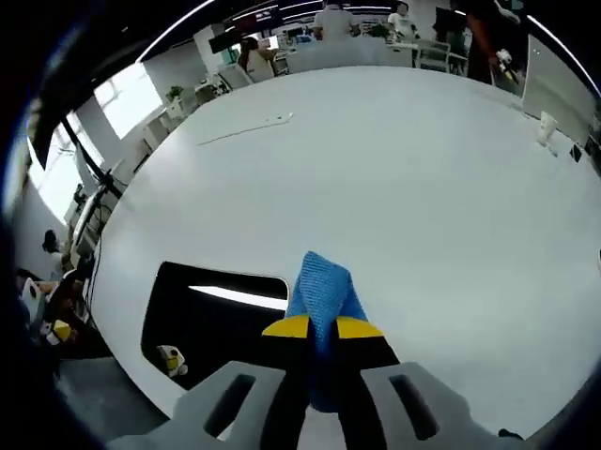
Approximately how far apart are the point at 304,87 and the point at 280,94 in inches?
3.53

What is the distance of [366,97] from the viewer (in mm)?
417

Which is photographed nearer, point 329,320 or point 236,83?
point 329,320

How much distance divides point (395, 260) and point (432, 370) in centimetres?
11.5

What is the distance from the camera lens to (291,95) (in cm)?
53.8

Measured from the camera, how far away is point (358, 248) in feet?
0.64

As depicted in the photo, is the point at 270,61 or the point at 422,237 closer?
the point at 422,237

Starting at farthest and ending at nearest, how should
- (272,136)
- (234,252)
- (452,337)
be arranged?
1. (272,136)
2. (234,252)
3. (452,337)

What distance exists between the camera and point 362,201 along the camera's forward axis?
22.7 cm

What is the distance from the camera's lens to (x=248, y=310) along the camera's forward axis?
0.571 ft

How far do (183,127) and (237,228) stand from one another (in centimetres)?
89.0

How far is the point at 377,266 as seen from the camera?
178 mm

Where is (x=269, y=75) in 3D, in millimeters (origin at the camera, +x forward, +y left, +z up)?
(1662, 450, 1695)

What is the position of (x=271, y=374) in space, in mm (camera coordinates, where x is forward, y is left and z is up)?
(53, 13, -50)

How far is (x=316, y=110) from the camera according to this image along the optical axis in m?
0.41

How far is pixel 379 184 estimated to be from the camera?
236mm

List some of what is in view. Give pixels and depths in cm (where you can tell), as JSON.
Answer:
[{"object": "white table", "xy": [394, 178], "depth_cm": 23.7}, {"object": "mirror", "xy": [211, 324]}, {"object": "cloth", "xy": [323, 298], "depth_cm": 10.1}]

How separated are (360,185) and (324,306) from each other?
0.18 m
